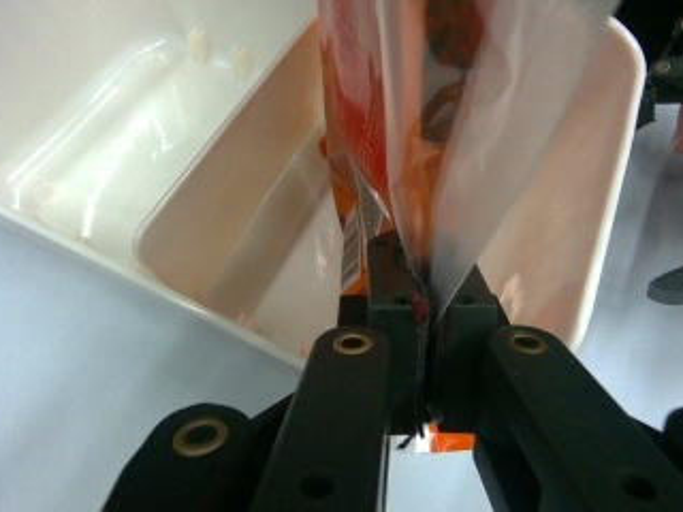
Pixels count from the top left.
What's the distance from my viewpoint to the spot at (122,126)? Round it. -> 24 centimetres.
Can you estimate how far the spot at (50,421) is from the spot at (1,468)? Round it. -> 2 centimetres.
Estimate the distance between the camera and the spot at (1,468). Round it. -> 17 centimetres.
